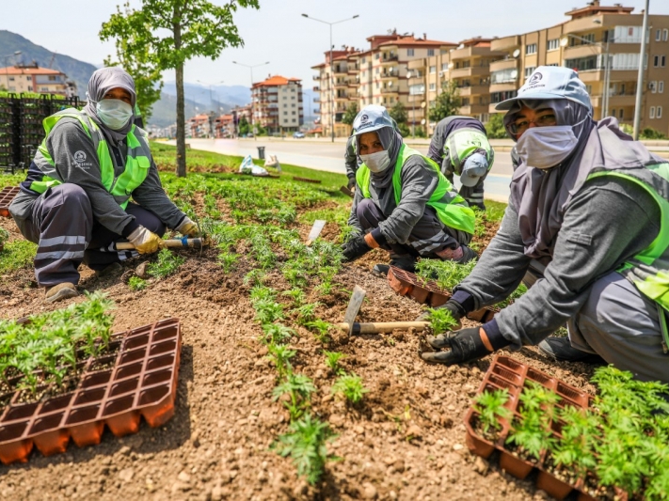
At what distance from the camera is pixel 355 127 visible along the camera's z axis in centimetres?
458

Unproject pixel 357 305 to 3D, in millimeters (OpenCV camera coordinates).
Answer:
(128, 315, 3080)

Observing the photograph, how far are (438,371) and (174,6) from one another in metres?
10.7

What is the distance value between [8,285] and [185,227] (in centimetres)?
164

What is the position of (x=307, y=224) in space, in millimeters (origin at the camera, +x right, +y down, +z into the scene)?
(-358, -345, 7109)

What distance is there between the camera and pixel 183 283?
12.9 ft

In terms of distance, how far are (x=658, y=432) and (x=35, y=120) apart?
1296 centimetres

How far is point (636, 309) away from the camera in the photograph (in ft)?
8.34

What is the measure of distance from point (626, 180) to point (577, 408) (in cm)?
105

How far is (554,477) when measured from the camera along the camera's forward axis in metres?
2.00

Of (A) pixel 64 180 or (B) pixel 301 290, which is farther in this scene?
(A) pixel 64 180

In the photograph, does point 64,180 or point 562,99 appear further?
point 64,180

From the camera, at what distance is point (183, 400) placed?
2437 mm

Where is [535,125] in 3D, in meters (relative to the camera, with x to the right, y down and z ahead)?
(1.06, -0.66, 2.84)

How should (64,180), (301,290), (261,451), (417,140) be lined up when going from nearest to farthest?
(261,451), (301,290), (64,180), (417,140)

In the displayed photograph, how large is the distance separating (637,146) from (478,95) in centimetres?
6222

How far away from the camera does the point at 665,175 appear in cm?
255

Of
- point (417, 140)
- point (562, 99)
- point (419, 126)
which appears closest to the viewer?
point (562, 99)

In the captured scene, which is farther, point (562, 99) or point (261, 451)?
point (562, 99)

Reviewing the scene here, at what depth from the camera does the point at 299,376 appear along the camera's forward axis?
2.32 metres

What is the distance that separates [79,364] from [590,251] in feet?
8.30

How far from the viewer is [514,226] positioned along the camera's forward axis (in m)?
3.28

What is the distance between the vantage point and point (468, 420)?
7.29 ft
